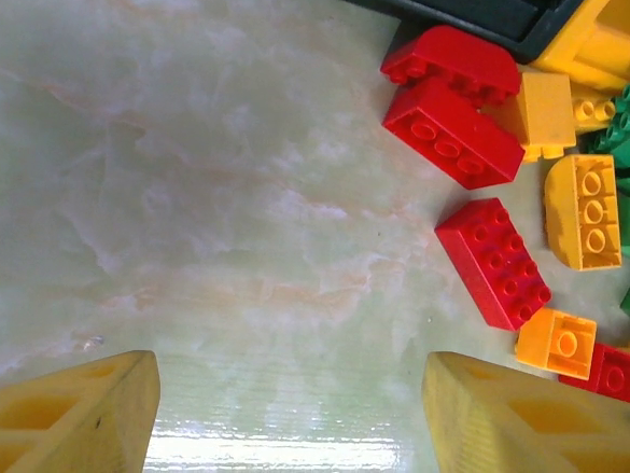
Prompt: how far the long red lego at (483,244) from gripper fingers
(Unit: inches) No need to be exact. Spell it out.
Response: Six inches.

Prompt: Gripper pointing at the small red lego at (475,68) with under 1.7 inches of offset from its axis?
Response: No.

Prompt: How far apart are the jaw tips and the yellow-orange lego at (583,231)? (Unit: inches) No need to be exact. Spell it out.
Response: Nine inches.

Prompt: What forward distance along the tool axis separates the fingertips from the small red lego at (475,68)? (Unit: inches) No need to be exact. Spell it out.
Response: Six inches.

